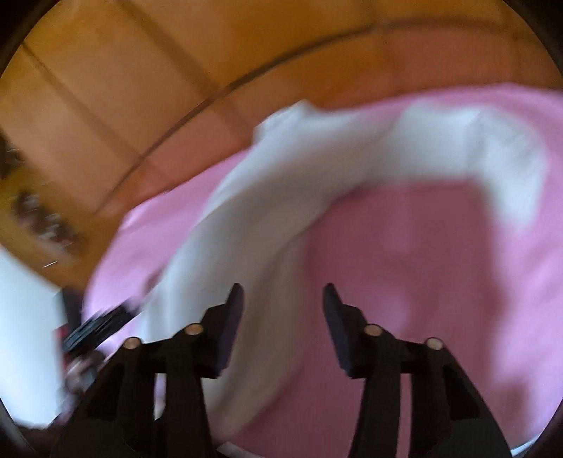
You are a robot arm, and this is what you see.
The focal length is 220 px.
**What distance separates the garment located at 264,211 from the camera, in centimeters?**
Depth: 26.7cm.

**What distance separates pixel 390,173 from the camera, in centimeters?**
Depth: 23.8cm.

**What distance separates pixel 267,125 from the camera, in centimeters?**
Depth: 40.9cm.

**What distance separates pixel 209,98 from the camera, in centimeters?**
Depth: 41.3cm.

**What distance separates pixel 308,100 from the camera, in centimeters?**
Depth: 40.3cm.

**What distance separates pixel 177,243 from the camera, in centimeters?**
Depth: 41.5cm.

